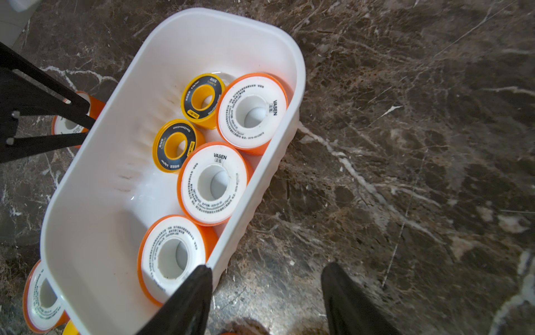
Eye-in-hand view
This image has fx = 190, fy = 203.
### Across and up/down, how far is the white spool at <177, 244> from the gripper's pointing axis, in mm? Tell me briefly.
You'd move 87mm left and 56mm down.

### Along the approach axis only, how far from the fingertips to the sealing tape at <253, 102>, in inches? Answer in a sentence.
Along the tool axis, the sealing tape at <253, 102> sits beyond the tool tip by 5.0in.

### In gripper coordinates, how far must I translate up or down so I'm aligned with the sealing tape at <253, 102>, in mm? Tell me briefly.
Go 58mm up.

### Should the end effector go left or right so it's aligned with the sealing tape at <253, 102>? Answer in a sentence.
Aligning the TCP with the sealing tape at <253, 102> requires a shift to the left.

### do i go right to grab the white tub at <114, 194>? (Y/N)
N

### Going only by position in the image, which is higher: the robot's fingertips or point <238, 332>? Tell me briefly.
The robot's fingertips are higher in the image.

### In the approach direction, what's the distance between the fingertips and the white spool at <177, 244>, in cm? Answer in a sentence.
The remaining forward travel before the fingers are even with the white spool at <177, 244> is 6.7cm.

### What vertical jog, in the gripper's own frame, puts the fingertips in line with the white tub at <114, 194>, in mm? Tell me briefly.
Go 29mm down.

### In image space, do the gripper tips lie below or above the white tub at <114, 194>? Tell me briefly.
In the camera image, the gripper tips are below the white tub at <114, 194>.

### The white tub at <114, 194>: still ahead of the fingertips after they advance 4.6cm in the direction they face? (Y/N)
Y

